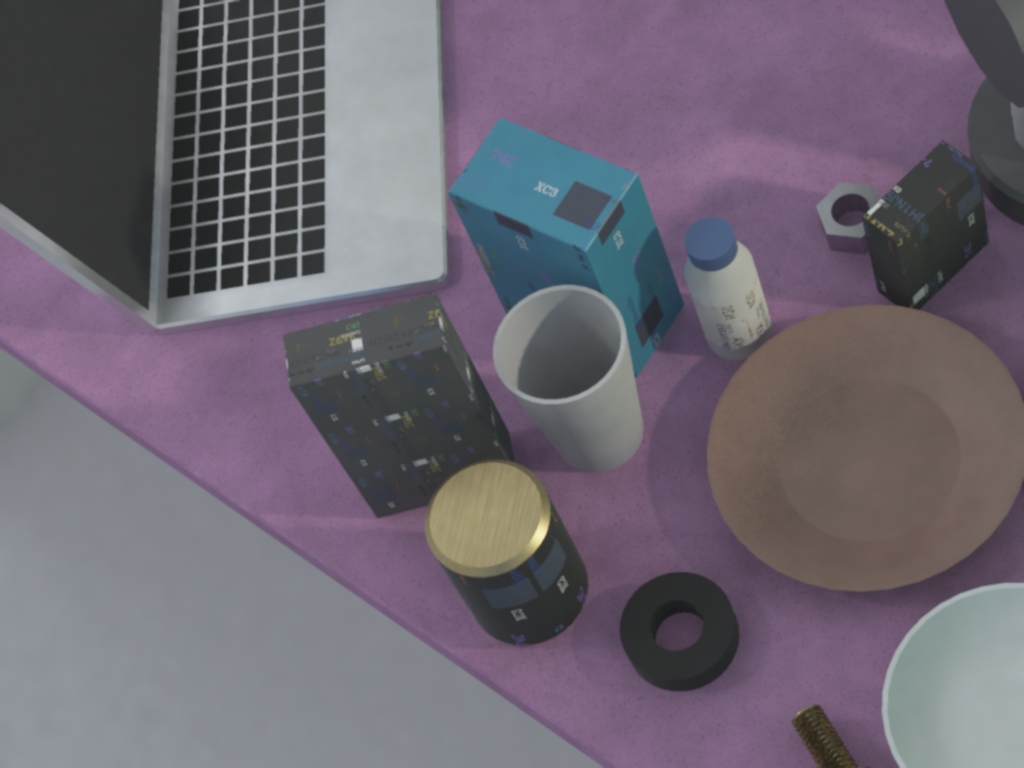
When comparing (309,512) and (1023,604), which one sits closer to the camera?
(1023,604)

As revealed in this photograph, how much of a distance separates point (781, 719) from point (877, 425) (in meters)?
0.19

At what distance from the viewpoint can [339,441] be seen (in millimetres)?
1412

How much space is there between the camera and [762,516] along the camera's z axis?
1423 millimetres

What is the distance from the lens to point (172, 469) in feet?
8.66

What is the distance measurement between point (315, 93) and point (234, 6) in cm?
11.0

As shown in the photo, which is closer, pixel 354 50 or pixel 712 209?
pixel 712 209

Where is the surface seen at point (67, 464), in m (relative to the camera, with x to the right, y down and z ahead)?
(-0.499, 0.090, 2.677)

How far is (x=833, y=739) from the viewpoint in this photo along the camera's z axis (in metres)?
1.34

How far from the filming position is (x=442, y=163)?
1.61m

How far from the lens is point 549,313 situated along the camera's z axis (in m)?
1.43

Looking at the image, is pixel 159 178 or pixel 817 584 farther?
pixel 159 178

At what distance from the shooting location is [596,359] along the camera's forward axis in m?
1.47

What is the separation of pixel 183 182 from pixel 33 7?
161 millimetres

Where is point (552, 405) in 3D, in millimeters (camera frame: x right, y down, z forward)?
(23, 12, 1380)

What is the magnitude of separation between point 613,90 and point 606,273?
0.25 m

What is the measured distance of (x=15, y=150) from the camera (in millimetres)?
1511
